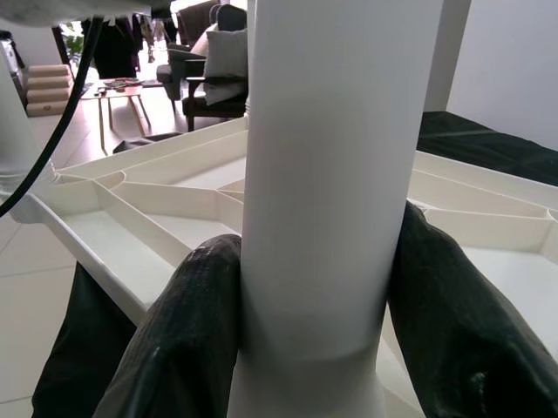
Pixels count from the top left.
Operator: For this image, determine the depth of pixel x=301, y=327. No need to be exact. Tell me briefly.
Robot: I'd estimate 0.07 m.
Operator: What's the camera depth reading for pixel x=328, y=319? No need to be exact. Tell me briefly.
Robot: Close to 0.07 m.
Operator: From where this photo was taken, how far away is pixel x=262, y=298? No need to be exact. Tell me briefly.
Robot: Roughly 0.07 m from the viewpoint.
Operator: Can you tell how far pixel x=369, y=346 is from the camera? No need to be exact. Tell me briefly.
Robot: Roughly 0.08 m from the viewpoint.
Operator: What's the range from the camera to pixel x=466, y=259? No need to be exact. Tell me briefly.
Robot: I'd estimate 0.07 m.
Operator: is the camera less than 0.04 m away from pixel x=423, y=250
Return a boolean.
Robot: false
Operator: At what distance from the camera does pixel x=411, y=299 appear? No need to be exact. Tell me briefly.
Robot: 0.07 m.
